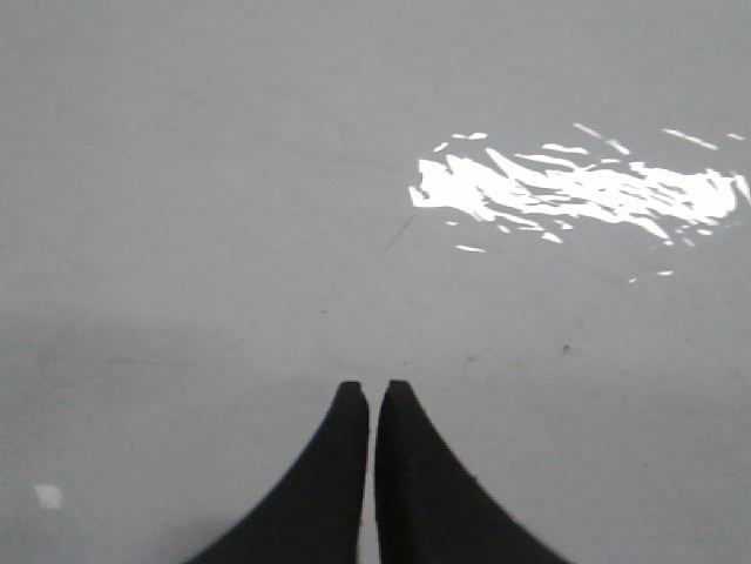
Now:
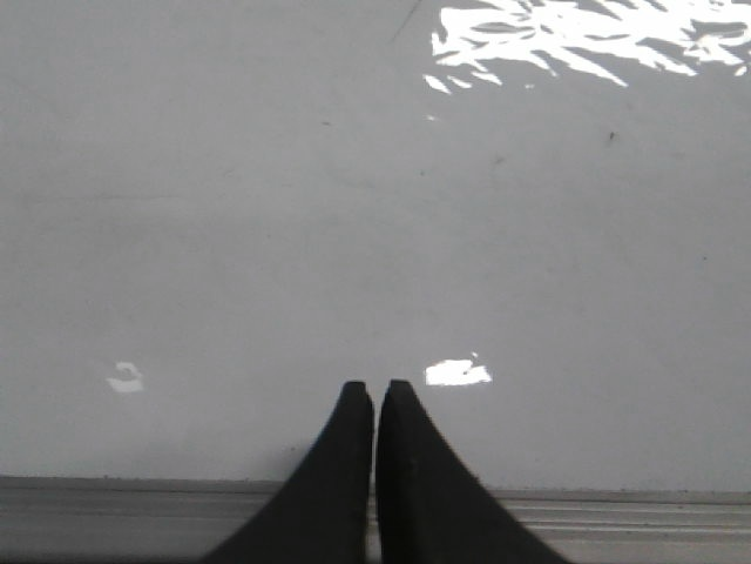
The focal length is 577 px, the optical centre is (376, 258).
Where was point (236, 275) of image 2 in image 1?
[227, 444]
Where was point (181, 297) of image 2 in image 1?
[173, 462]
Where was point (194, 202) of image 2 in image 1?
[198, 372]
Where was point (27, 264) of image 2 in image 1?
[35, 418]
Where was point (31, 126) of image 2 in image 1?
[63, 291]
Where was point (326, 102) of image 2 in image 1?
[326, 294]
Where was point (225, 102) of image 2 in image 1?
[239, 286]
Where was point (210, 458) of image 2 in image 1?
out of view
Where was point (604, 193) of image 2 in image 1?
[559, 398]
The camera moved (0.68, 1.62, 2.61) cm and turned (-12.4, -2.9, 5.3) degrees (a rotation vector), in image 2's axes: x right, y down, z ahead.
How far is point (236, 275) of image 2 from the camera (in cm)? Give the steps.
In image 1: (227, 444)
Lens distortion: small
With the camera's turn undone = (227, 444) rotated by (12.4, 2.9, -5.3) degrees = (275, 323)
Shift in y = 323 - 275 = 48 px
Pixels from centre = 323 - 258 = 65 px
Depth = (focal length * move down - pixels from centre * move ahead) / shift = (577 * 1.62 - 65 * 2.61) / 48 = (934.74 - 169.65) / 48 = 765.09 / 48 = 15.9 cm
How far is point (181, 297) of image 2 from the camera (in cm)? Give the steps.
In image 1: (173, 462)
Lens distortion: small
With the camera's turn undone = (173, 462) rotated by (12.4, 2.9, -5.3) degrees = (228, 343)
Shift in x = 228 - 181 = 47 px
Pixels from centre = 228 - 376 = -148 px
Depth = (focal length * move right - pixels from centre * move ahead) / shift = (577 * 0.68 - (-148) * 2.61) / 47 = (392.36 - (-386.28)) / 47 = 778.64 / 47 = 16.6 cm
